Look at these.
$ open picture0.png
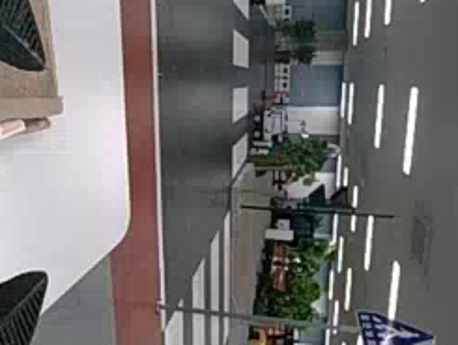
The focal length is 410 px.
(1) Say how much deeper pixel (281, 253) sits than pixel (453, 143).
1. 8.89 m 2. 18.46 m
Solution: 1. 8.89 m
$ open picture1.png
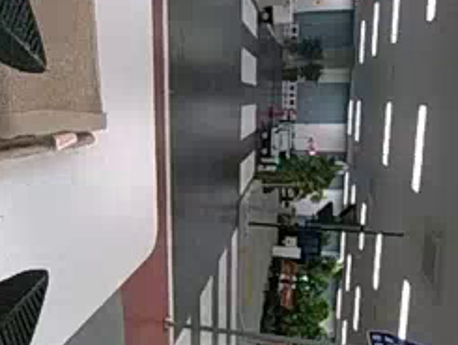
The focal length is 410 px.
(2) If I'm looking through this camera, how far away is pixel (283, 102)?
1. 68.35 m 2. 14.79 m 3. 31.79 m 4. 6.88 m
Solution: 2. 14.79 m
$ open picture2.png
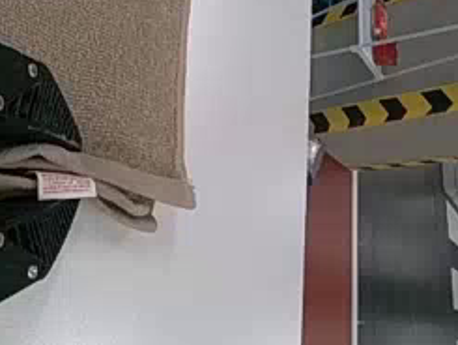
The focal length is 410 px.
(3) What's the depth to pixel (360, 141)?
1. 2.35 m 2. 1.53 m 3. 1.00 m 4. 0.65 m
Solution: 1. 2.35 m
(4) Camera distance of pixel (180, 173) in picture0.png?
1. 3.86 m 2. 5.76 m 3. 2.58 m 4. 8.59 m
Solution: 1. 3.86 m
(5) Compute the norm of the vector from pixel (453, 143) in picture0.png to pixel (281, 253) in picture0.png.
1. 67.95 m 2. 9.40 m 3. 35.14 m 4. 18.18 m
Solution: 2. 9.40 m
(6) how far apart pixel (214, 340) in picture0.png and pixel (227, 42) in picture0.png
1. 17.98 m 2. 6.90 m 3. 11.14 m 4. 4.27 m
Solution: 4. 4.27 m
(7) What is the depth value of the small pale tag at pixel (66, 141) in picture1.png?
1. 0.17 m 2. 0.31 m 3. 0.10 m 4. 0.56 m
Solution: 2. 0.31 m
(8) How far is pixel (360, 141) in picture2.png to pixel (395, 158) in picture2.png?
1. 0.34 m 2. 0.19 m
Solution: 1. 0.34 m
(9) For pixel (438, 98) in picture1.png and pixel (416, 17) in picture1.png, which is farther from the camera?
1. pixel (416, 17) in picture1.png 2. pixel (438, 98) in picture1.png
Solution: 1. pixel (416, 17) in picture1.png
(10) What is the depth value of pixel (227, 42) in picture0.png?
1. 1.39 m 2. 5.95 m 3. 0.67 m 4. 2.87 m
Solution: 2. 5.95 m
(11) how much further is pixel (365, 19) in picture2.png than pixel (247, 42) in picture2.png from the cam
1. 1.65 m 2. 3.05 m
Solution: 1. 1.65 m
